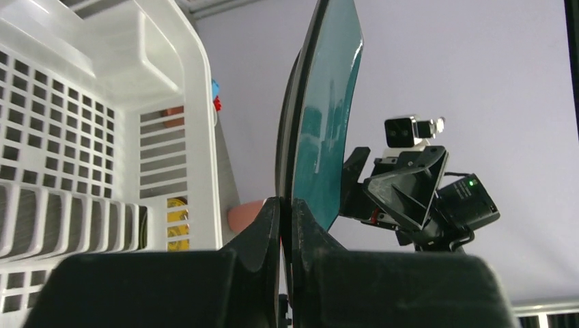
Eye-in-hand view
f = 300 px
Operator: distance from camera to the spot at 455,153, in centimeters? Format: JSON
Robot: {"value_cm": 78.2}
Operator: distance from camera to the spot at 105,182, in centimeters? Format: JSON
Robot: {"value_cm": 39.9}
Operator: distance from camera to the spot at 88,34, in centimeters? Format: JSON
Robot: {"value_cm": 37.4}
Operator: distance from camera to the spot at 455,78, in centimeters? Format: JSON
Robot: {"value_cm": 76.7}
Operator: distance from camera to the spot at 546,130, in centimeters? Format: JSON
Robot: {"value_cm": 74.3}
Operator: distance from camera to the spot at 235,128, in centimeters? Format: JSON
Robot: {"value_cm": 88.1}
